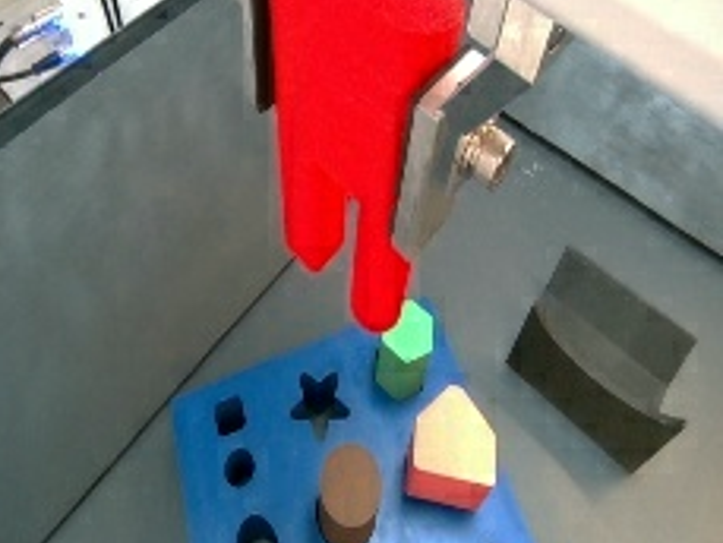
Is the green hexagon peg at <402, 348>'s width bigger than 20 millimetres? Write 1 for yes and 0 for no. 1
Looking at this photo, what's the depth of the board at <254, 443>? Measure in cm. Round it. 38
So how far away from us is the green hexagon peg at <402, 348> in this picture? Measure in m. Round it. 0.36
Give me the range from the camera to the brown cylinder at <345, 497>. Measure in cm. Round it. 31
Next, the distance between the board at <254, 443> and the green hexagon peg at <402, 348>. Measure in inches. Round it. 5
